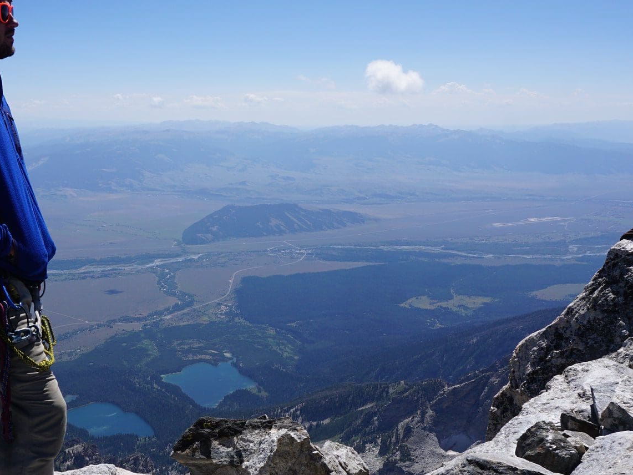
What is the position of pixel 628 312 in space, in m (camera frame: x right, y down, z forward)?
(4.29, 1.07, 9.11)

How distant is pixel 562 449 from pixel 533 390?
3596mm

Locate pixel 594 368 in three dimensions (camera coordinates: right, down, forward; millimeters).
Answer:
(3289, 1609, 7748)

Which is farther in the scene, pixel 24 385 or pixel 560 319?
pixel 560 319

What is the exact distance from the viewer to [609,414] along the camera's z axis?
6465 mm

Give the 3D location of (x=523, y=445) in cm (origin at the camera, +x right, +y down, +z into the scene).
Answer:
(202, 209, 623)

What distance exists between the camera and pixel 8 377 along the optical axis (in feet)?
12.5

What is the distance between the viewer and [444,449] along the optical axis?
79.3 metres

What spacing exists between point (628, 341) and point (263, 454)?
5.18 m

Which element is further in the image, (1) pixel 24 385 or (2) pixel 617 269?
(2) pixel 617 269

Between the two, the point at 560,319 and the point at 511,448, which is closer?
the point at 511,448

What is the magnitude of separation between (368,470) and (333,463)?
20.9 inches

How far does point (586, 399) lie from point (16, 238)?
6.31 meters

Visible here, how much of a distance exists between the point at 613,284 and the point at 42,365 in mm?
8351

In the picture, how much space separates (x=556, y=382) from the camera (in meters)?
7.97

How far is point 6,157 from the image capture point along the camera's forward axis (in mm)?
3993

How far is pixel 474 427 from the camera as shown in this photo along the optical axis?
8199cm

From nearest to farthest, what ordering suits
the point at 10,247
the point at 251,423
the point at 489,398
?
the point at 10,247, the point at 251,423, the point at 489,398

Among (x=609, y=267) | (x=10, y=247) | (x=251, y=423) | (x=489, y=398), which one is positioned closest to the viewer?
(x=10, y=247)

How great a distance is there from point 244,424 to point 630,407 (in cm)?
465

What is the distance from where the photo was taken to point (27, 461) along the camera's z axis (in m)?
3.85

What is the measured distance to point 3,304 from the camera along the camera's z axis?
12.4ft

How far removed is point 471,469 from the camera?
4708mm
